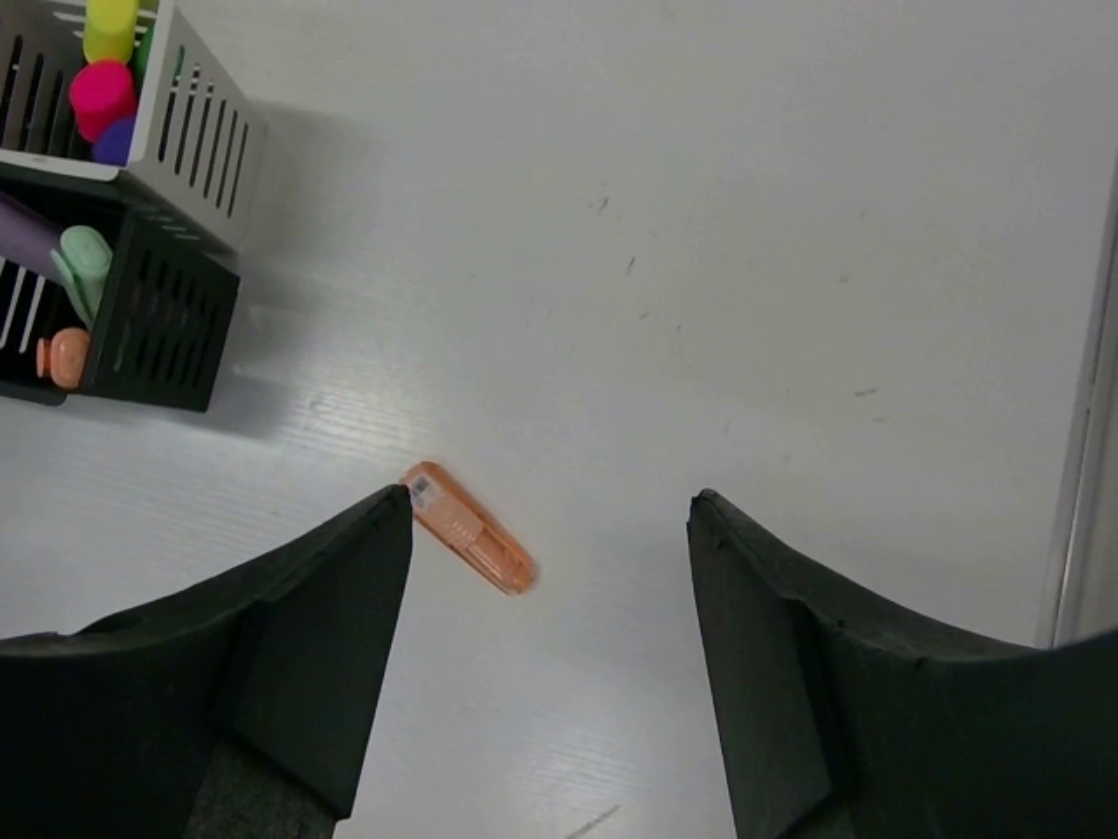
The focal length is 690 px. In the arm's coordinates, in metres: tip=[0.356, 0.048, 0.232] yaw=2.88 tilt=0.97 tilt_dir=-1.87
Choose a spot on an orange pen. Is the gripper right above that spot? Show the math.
Orange pen: at (444, 507)
Spot straight below the gripper: (542, 492)
Error right in the picture ≈ -0.050 m
Error up in the picture ≈ -0.008 m
Picture right, in the arm's axes = (cos(yaw), sin(yaw)) = (cos(2.88), sin(2.88)) = (-0.966, 0.259)
Picture up, in the arm's axes = (-sin(yaw), cos(yaw)) = (-0.259, -0.966)
Move = error right * picture right + error up * picture up = -0.050 * (-0.966, 0.259) + (-0.008) * (-0.259, -0.966) = (0.050, -0.005) m
Target = tip + move = (0.356, 0.048) + (0.050, -0.005) = (0.406, 0.043) m
Length of the move = sqrt(0.050^2 + (-0.005)^2) = 0.050 m
Lined up (within 0.02 m)? 0.050 >= 0.02, so no
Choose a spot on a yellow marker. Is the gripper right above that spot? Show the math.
Yellow marker: at (114, 35)
Spot straight below the gripper: (542, 492)
Error right in the picture ≈ -0.165 m
Error up in the picture ≈ 0.173 m
Picture right, in the arm's axes = (cos(yaw), sin(yaw)) = (cos(2.88), sin(2.88)) = (-0.966, 0.259)
Picture up, in the arm's axes = (-sin(yaw), cos(yaw)) = (-0.259, -0.966)
Move = error right * picture right + error up * picture up = -0.165 * (-0.966, 0.259) + 0.173 * (-0.259, -0.966) = (0.115, -0.210) m
Target = tip + move = (0.356, 0.048) + (0.115, -0.210) = (0.471, -0.162) m
Length of the move = sqrt(0.115^2 + (-0.210)^2) = 0.239 m
Lined up (within 0.02 m)? 0.239 >= 0.02, so no
